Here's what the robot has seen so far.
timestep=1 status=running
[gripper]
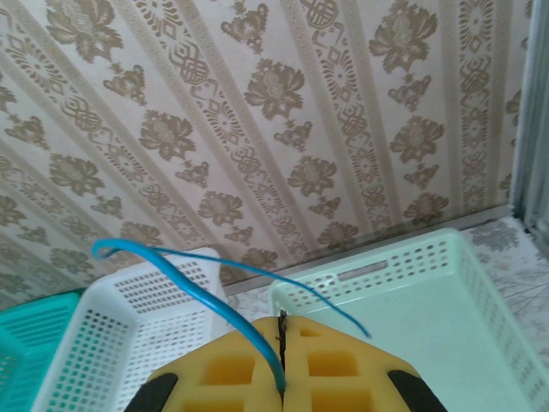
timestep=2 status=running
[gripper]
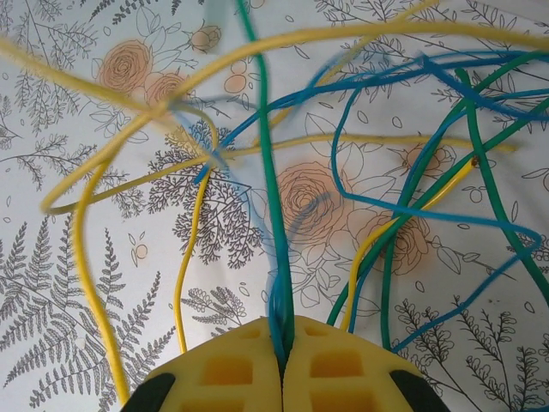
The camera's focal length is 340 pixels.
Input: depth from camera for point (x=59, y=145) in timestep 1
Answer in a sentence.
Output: The distance between the camera and point (x=59, y=145) in timestep 1 comes out to 0.401m.
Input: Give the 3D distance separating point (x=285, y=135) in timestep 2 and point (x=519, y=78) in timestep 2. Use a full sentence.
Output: The distance of point (x=285, y=135) in timestep 2 from point (x=519, y=78) in timestep 2 is about 0.103m.
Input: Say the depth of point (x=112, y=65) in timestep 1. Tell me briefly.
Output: The depth of point (x=112, y=65) in timestep 1 is 0.340m.
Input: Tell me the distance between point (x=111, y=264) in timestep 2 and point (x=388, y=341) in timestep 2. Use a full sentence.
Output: The segment joining point (x=111, y=264) in timestep 2 and point (x=388, y=341) in timestep 2 has a length of 0.143m.
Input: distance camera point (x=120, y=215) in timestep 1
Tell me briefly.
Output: Point (x=120, y=215) in timestep 1 appears at a camera distance of 0.486m.
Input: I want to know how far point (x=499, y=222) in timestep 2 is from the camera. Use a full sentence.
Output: The estimated depth of point (x=499, y=222) in timestep 2 from the camera is 0.130m.
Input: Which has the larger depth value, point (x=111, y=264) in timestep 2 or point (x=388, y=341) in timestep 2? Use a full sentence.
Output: Of the two, point (x=111, y=264) in timestep 2 and point (x=388, y=341) in timestep 2, the farther is point (x=111, y=264) in timestep 2.
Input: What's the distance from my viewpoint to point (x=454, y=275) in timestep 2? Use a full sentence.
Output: The estimated depth of point (x=454, y=275) in timestep 2 from the camera is 0.131m.
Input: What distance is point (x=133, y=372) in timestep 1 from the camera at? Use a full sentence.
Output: Relative to the camera, point (x=133, y=372) in timestep 1 sits at a depth of 0.543m.
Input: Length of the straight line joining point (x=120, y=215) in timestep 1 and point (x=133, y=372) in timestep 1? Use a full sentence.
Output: The distance of point (x=120, y=215) in timestep 1 from point (x=133, y=372) in timestep 1 is about 0.265m.
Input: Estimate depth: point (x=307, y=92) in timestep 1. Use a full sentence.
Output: The range from the camera to point (x=307, y=92) in timestep 1 is 0.373m.
